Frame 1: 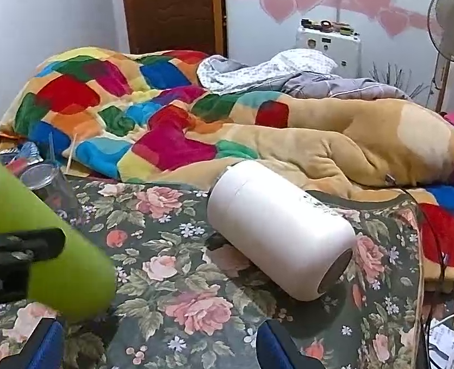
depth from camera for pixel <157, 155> 0.658 m.
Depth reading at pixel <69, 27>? 2.070 m.
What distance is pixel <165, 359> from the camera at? 0.252 m.
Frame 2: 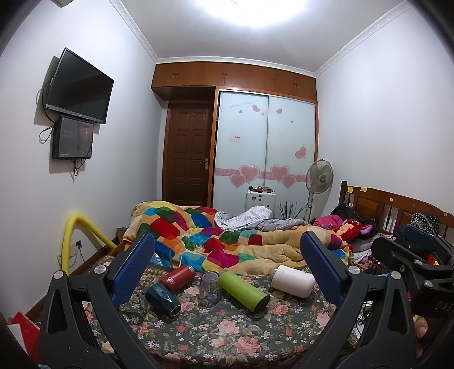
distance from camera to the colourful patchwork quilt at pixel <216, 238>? 0.971 m.
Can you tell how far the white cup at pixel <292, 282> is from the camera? 0.448 m.
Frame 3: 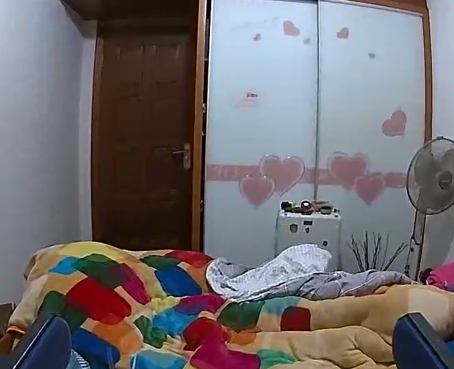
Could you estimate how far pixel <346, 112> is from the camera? 2.428 m.
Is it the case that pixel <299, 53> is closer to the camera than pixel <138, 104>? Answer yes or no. Yes.
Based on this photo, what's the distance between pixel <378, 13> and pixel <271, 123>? 1.103 m.
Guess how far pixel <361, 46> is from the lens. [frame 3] 2.382 m.
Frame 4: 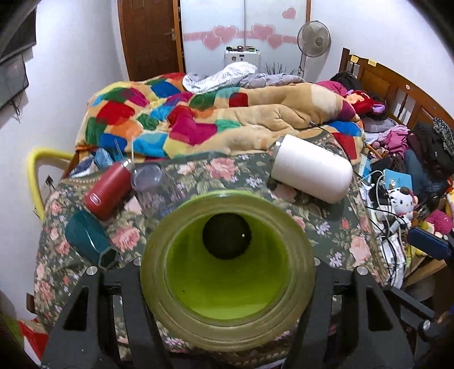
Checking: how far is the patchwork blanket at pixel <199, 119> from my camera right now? 0.636 m.
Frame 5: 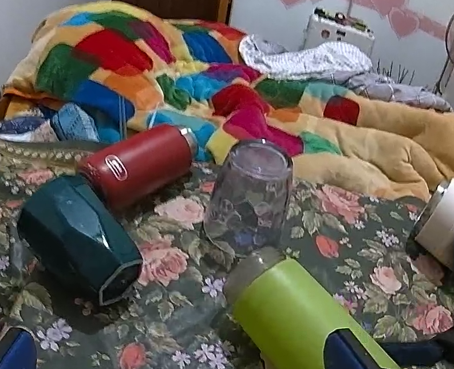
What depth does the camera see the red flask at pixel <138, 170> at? 0.315 m.
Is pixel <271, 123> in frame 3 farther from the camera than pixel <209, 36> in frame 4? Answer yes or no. Yes.
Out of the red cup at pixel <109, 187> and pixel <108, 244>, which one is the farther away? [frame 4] The red cup at pixel <109, 187>.
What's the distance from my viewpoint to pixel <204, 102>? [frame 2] 2.917 m.
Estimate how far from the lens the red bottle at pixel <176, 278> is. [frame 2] 0.473 m.
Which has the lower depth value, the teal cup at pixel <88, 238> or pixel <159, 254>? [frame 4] Pixel <159, 254>.
